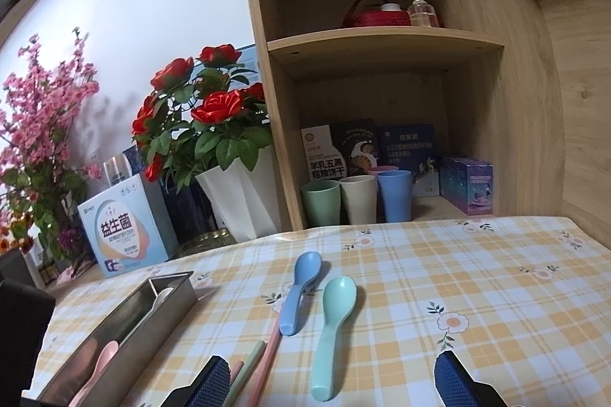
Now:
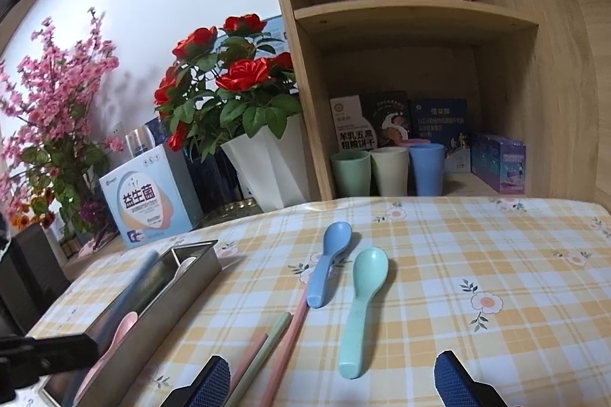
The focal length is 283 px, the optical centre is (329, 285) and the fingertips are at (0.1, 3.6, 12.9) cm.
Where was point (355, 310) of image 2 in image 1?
[325, 337]
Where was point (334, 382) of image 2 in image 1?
[307, 405]
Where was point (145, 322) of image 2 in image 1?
[127, 350]
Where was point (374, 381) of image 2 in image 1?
[345, 402]
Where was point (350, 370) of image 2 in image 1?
[322, 393]
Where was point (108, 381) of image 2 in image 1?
[94, 406]
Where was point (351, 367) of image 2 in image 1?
[323, 390]
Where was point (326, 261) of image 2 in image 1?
[297, 290]
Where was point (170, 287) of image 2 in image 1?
[149, 317]
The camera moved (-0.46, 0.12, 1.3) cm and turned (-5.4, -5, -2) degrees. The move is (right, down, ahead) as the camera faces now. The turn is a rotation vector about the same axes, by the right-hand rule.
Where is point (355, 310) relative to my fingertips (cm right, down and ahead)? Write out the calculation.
Match in image 1: (325, 337)
Lens distortion: small
Without the rotation = (325, 337) rotated by (5.4, 5, 2) degrees = (348, 310)
Parallax in x = 348 - 355 = -7 px, too small to triangulate
Depth ≈ 22.0 cm
Right of the camera = (x - centre x) · depth / focal length = (355 - 329) · 22.0 / 283 = 2.0 cm
Down from the camera = (y - centre y) · depth / focal length = (310 - 285) · 22.0 / 283 = 1.9 cm
Offset = (right, down, depth) - fingertips = (2.0, 1.9, 22.0) - (0.1, 3.6, 12.9) = (1.9, -1.7, 9.1) cm
If I closed now, would that point be between the fingertips? no
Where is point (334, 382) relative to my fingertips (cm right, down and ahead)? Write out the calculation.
Match in image 1: (307, 405)
Lens distortion: small
Without the rotation = (307, 405) rotated by (5.4, 5, 2) degrees = (329, 374)
Parallax in y = 374 - 382 = -8 px, too small to triangulate
Depth ≈ 18.9 cm
Right of the camera ≈ 0.3 cm
Down from the camera ≈ 6.8 cm
Offset = (right, down, depth) - fingertips = (0.3, 6.8, 18.9) - (0.1, 3.6, 12.9) = (0.2, 3.2, 6.0) cm
If I closed now, would that point be between the fingertips? no
